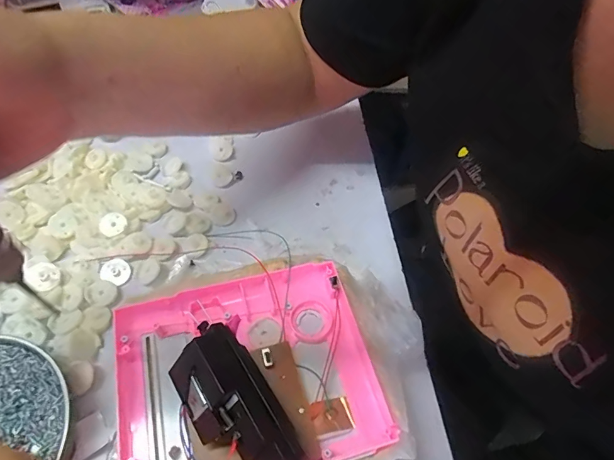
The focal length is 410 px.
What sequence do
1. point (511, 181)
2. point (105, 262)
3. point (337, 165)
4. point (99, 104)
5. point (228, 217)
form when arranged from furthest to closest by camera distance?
point (337, 165) → point (228, 217) → point (105, 262) → point (511, 181) → point (99, 104)

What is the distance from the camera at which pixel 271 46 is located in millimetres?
300

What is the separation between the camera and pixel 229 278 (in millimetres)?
310

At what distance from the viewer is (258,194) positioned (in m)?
0.41

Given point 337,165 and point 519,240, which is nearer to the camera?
point 519,240

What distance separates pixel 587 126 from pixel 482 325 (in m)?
0.13

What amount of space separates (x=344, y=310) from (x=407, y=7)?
0.681 ft

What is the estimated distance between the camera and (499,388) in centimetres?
31.5

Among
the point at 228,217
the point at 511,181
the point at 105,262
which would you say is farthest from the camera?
the point at 228,217

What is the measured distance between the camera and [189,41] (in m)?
0.25

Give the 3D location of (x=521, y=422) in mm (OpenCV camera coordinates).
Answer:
(163, 147, 315)

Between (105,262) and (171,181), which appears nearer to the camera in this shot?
(105,262)

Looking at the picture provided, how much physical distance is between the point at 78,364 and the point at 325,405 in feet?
0.59

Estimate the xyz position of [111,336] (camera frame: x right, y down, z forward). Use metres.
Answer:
(-0.153, 0.083, 0.322)

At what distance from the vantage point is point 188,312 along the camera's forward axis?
299mm

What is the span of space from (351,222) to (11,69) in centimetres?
29.4

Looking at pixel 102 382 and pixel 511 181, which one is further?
pixel 102 382

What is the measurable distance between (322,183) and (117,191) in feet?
0.65

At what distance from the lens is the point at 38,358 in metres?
0.29

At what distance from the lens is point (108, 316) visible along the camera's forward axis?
0.32 m

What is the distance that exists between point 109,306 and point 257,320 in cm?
12.5

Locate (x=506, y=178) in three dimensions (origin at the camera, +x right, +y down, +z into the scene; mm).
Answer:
(111, -29, 232)

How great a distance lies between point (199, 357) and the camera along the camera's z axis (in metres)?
0.25
